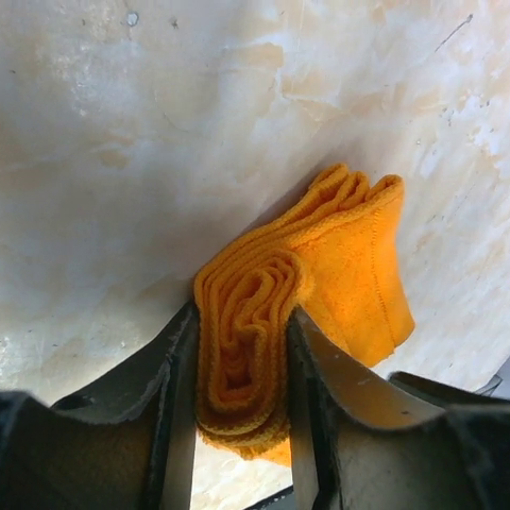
How far laterally do the gripper fingers have to travel to be aligned with the half-rolled orange terry towel at (337, 255)? In centimeters, please. Answer: right by 3.4 centimeters
If the hand keeps moving straight where it points, how far until the fingertips are level with the half-rolled orange terry towel at (337, 255)? In centimeters, please. Answer: 2.4 centimeters
